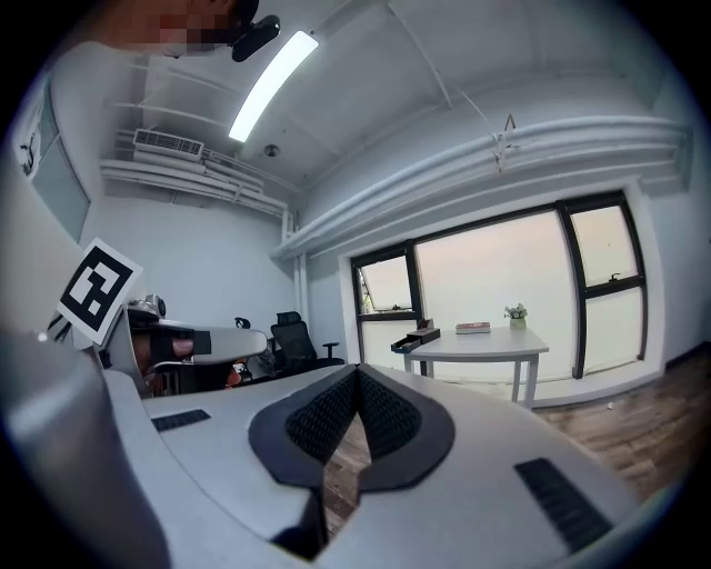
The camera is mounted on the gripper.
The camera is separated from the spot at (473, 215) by 131.7 centimeters.
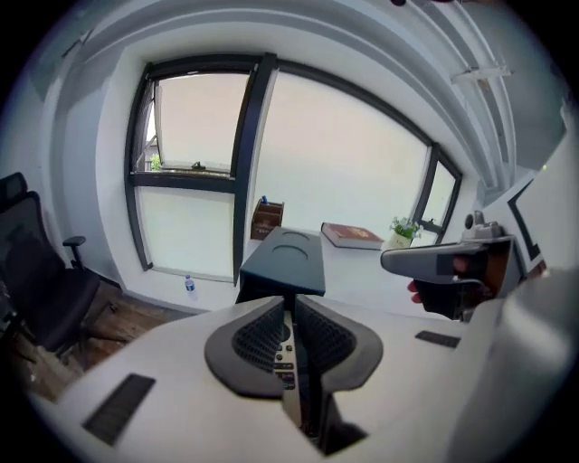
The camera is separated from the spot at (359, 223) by 109.6 centimeters.
